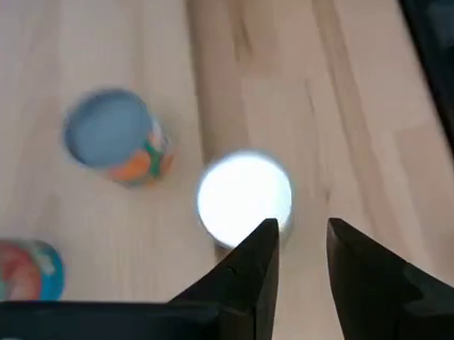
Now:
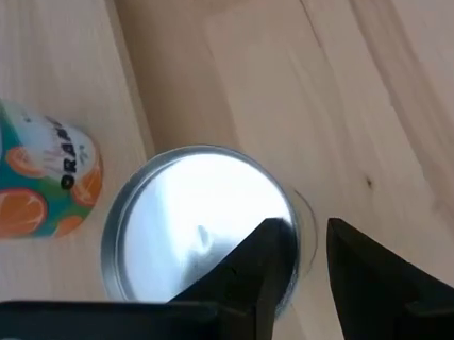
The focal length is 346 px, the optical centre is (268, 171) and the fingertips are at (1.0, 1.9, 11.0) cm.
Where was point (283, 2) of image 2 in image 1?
[294, 78]
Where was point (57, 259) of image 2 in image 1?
[135, 204]
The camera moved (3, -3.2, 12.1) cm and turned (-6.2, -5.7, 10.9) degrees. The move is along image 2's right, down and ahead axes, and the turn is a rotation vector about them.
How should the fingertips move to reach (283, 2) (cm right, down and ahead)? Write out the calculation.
Match in image 1: (294, 78)
Lens distortion: small
Without the rotation = (294, 78) rotated by (6.2, 5.7, -10.9) degrees = (308, 29)
Shift in y = 29 - 2 = 27 px
Pixels from centre = 29 - 171 = -142 px
Depth = (focal length * move down - pixels from centre * move ahead) / shift = (346 * (-3.2) - (-142) * 12.1) / 27 = (-1107.2 - (-1718.2)) / 27 = 611 / 27 = 22.6 cm
Right of the camera = (x - centre x) * depth / focal length = (283 - 268) * 22.6 / 346 = 1.0 cm
Down from the camera = (y - centre y) * depth / focal length = (2 - 171) * 22.6 / 346 = -11.0 cm
Offset = (right, down, depth) - fingertips = (1.0, -11.0, 22.6) - (1.0, 1.9, 11.0) = (0.0, -12.9, 11.6) cm
Between the fingers? no
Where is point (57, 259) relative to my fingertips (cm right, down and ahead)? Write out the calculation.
Match in image 1: (135, 204)
Lens distortion: small
Without the rotation = (135, 204) rotated by (6.2, 5.7, -10.9) degrees = (179, 187)
Shift in x = 179 - 57 = 122 px
Pixels from centre = 179 - 268 = -89 px
Depth = (focal length * move right - pixels from centre * move ahead) / shift = (346 * 3 - (-89) * 12.1) / 122 = (1038 - (-1076.9)) / 122 = 2114.9 / 122 = 17.3 cm
Right of the camera = (x - centre x) * depth / focal length = (57 - 268) * 17.3 / 346 = -10.6 cm
Down from the camera = (y - centre y) * depth / focal length = (259 - 171) * 17.3 / 346 = 4.4 cm
Offset = (right, down, depth) - fingertips = (-10.6, 4.4, 17.3) - (1.0, 1.9, 11.0) = (-11.6, 2.5, 6.3) cm
Between the fingers? no
